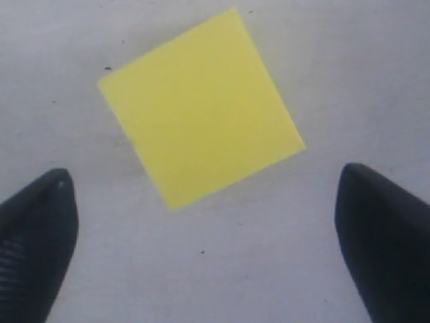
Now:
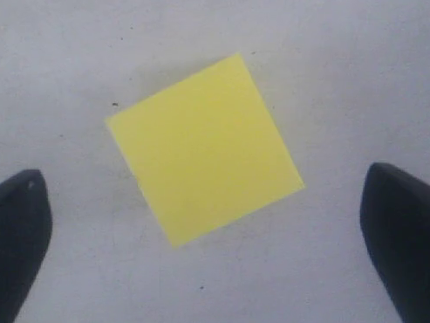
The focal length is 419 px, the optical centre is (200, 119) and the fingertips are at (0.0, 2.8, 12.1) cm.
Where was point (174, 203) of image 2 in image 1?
[170, 166]
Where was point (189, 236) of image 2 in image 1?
[187, 198]
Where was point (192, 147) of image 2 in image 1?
[187, 109]
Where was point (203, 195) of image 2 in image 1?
[199, 157]
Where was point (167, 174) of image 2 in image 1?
[162, 136]
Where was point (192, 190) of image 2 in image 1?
[188, 153]
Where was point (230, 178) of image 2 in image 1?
[227, 140]
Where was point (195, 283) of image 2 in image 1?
[196, 247]
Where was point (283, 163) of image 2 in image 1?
[282, 123]
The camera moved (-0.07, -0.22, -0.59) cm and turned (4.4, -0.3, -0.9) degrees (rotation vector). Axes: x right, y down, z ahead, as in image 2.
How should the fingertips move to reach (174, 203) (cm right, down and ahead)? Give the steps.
Match in image 1: (170, 166)
Lens distortion: small
Corrected for the turn = (170, 166) rotated by (-4.4, 0.3, 0.9) degrees = (171, 198)
Parallax in y = 198 - 203 = -5 px, too small to triangulate
Depth by eye: about 16.8 cm
Right of the camera = (x - centre x) * depth / focal length = (174 - 200) * 16.8 / 419 = -1.0 cm
Down from the camera = (y - centre y) * depth / focal length = (203 - 119) * 16.8 / 419 = 3.4 cm
Offset = (right, down, depth) - fingertips = (-1.0, 3.4, 16.8) - (0.0, 2.8, 12.1) = (-1.0, 0.6, 4.7) cm
Between the fingers? no
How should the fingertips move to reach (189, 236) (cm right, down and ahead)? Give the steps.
Match in image 1: (187, 198)
Lens distortion: small
Corrected for the turn = (187, 198) rotated by (-4.4, 0.3, 0.9) degrees = (187, 232)
Parallax in y = 232 - 236 = -4 px, too small to triangulate
Depth by eye: about 16.8 cm
Right of the camera = (x - centre x) * depth / focal length = (189 - 200) * 16.8 / 419 = -0.4 cm
Down from the camera = (y - centre y) * depth / focal length = (236 - 119) * 16.8 / 419 = 4.7 cm
Offset = (right, down, depth) - fingertips = (-0.4, 4.7, 16.8) - (0.0, 2.8, 12.1) = (-0.4, 1.9, 4.7) cm
Between the fingers? no
